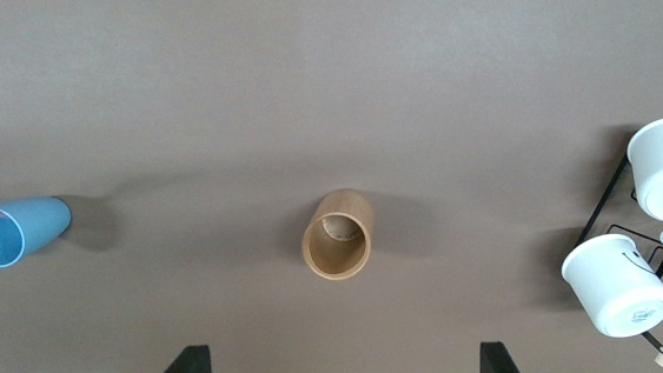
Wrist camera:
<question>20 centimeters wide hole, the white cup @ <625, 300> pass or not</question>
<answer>yes</answer>
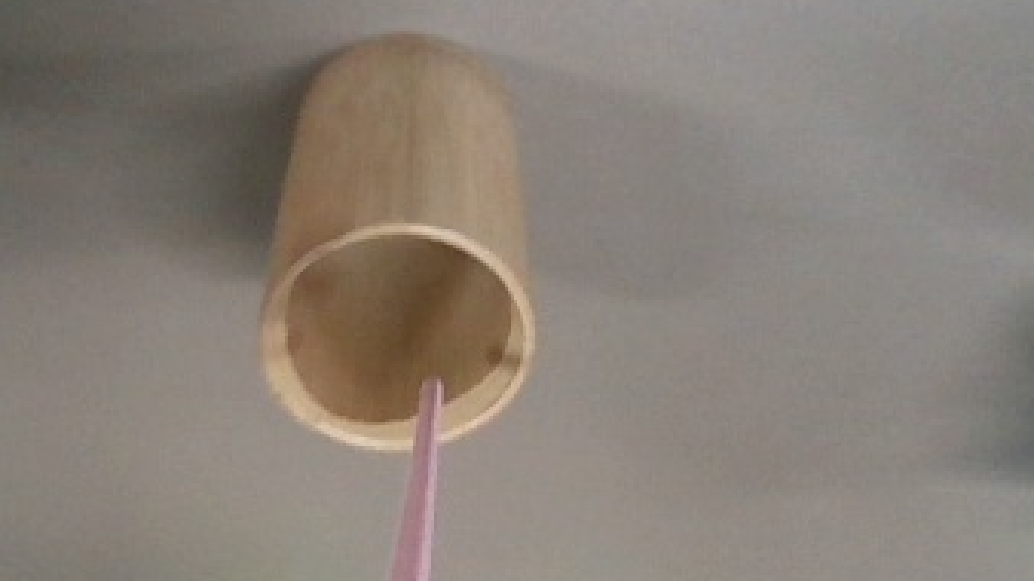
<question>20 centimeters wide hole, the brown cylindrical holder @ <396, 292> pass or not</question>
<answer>yes</answer>
